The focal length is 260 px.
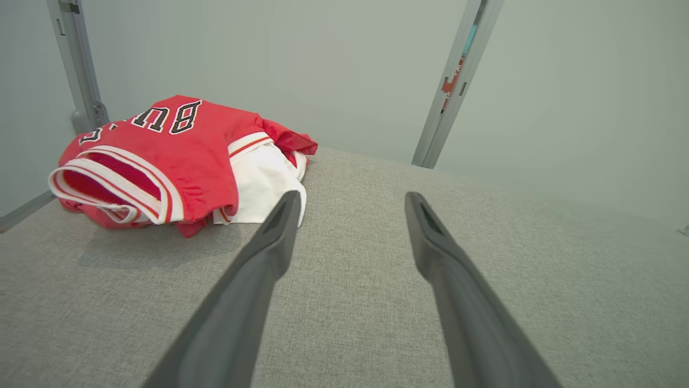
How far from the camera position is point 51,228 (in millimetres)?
225

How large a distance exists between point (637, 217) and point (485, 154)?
0.358 meters

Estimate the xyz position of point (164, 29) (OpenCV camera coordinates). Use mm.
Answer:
(-453, -396, 644)

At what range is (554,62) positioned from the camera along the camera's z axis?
0.636 metres

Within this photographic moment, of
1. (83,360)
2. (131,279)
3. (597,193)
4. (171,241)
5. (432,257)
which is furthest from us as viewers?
(597,193)

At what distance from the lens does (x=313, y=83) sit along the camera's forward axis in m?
0.697

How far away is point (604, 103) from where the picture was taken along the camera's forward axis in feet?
2.209

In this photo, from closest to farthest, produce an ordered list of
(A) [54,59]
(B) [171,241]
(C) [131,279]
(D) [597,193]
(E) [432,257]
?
(E) [432,257] < (C) [131,279] < (B) [171,241] < (A) [54,59] < (D) [597,193]

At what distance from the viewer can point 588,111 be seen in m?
0.686

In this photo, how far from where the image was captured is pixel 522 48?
628mm

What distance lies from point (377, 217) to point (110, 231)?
26.4cm

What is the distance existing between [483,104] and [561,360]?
643 millimetres

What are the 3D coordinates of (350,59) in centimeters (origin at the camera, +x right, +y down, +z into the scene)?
(1.5, -31.9, 66.3)

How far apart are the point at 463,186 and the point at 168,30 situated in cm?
78.0

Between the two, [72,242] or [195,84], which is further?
[195,84]

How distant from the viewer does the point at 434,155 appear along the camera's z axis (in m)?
0.785

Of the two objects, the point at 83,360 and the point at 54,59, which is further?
the point at 54,59

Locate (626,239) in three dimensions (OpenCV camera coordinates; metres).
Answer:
(0.452, 0.086, 0.400)

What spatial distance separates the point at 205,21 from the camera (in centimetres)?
63.3

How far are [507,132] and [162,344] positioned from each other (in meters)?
0.848

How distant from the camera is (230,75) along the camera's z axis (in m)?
0.698

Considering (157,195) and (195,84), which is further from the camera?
(195,84)

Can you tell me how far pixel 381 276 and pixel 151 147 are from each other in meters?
0.247
